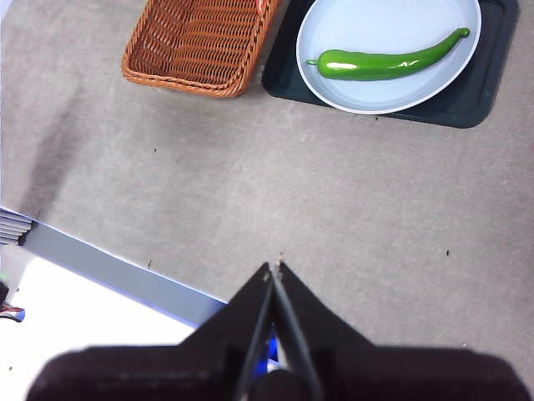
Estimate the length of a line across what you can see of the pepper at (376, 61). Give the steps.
Real size ≈ 14.1 cm
Endpoints: (318, 71), (450, 49)
Size in the image = √((450 - 318)² + (71 - 49)²) = 134 px
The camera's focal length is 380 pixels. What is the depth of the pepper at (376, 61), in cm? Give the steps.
Depth = focal length · real size / size in the image = 380 · 14.1 / 134 = 40.0 cm
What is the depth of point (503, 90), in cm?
39.3
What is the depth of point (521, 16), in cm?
40.7
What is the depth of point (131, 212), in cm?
51.4
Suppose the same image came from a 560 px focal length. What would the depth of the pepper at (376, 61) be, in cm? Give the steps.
Depth = focal length · real size / size in the image = 560 · 14.1 / 134 = 58.9 cm
